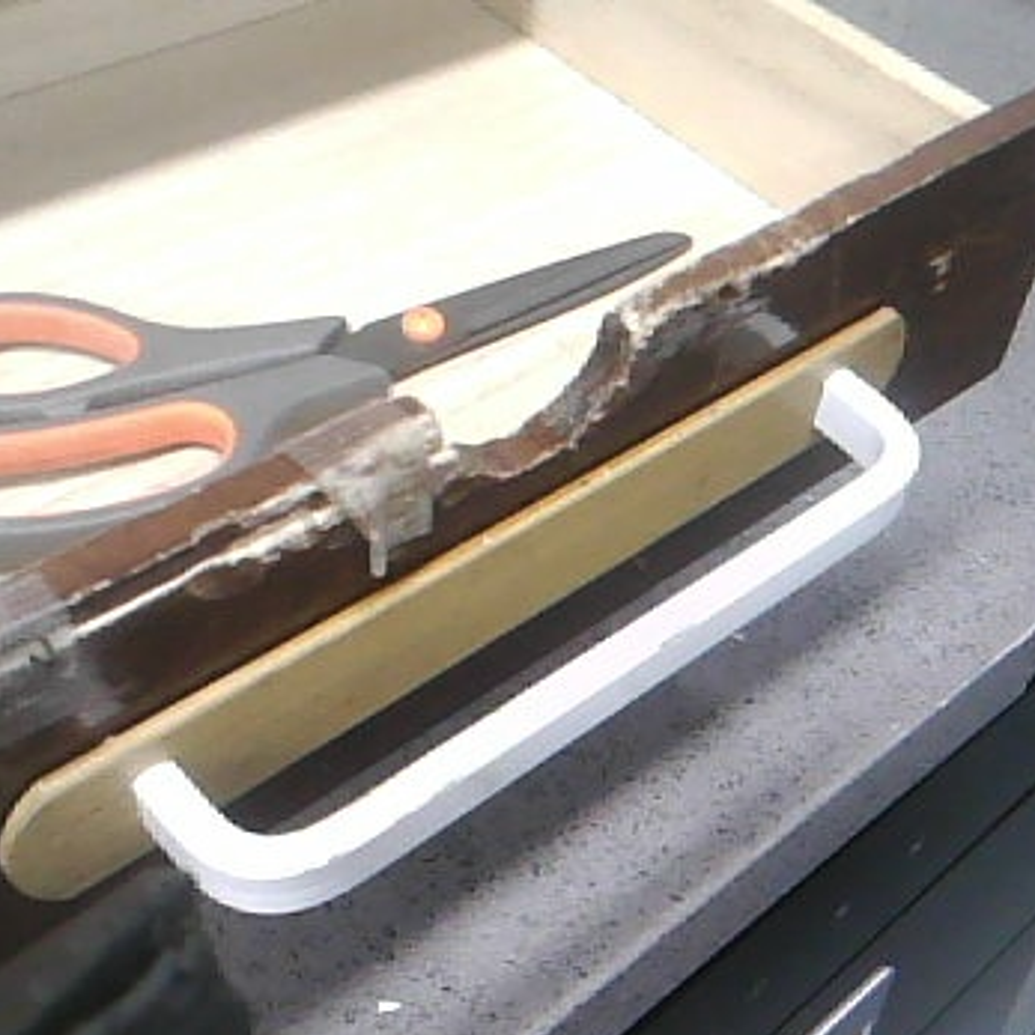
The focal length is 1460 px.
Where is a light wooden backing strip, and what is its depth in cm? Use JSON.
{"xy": [234, 732], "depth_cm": 22.9}
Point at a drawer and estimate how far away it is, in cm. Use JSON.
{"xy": [228, 162], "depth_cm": 37.5}
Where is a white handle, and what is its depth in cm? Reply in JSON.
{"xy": [255, 872], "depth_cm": 21.2}
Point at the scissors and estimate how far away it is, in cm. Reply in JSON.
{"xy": [228, 389], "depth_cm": 31.0}
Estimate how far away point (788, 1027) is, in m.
0.57
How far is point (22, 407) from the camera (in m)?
0.30
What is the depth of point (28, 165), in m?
0.36
